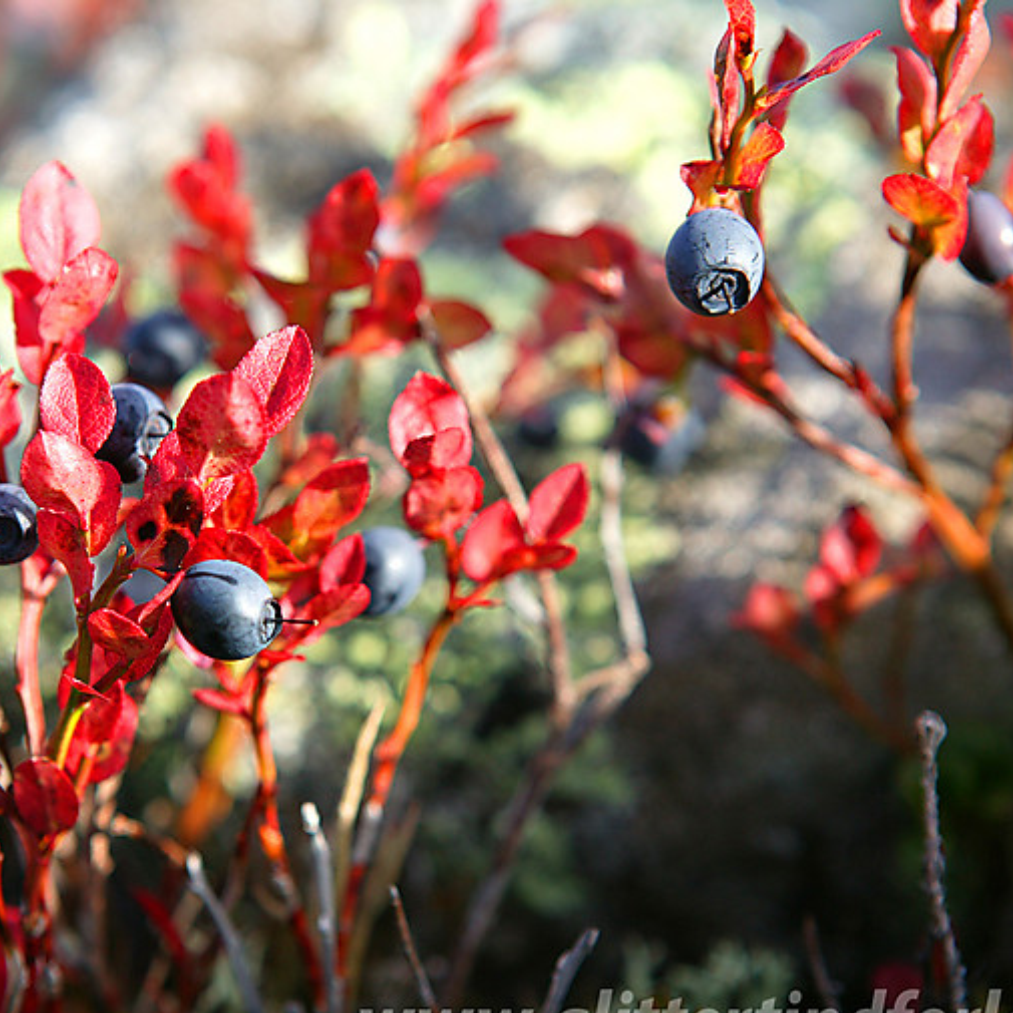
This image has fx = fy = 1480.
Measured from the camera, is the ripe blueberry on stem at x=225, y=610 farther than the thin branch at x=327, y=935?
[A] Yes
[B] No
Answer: B
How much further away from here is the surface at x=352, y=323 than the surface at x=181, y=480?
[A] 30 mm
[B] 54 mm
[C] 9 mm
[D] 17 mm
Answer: A
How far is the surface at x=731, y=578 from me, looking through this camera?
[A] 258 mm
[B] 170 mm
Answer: B
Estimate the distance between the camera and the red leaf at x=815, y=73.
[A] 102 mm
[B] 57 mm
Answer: A
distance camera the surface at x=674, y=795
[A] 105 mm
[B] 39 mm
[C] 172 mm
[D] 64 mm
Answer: C
